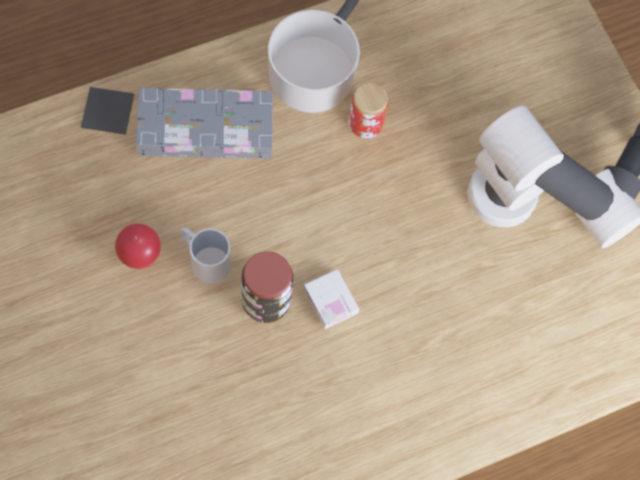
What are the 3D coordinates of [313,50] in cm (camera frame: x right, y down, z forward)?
(-1.3, -36.8, 246.0)

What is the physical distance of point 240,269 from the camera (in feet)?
7.549

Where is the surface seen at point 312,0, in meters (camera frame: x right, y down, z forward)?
(-0.021, -0.665, 3.511)

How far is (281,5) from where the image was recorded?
3.500m

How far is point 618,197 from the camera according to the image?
7.445 feet

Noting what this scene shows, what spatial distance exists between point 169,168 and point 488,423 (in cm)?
74.8

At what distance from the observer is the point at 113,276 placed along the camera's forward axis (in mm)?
2283

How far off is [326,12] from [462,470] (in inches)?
34.75

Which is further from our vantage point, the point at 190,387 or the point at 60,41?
the point at 60,41

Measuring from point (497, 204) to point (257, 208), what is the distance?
1.453 ft

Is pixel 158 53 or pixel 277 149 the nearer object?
pixel 277 149

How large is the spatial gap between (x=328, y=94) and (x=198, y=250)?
37.9cm

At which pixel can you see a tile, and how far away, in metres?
[107,110], 2.390 metres

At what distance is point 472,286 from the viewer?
91.12 inches

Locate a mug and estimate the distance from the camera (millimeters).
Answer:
[208, 254], 2303 millimeters

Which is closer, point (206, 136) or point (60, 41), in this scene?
point (206, 136)

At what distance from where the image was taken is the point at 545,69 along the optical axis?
247.8cm

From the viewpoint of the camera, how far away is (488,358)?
2269mm

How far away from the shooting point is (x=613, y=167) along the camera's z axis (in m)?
2.300
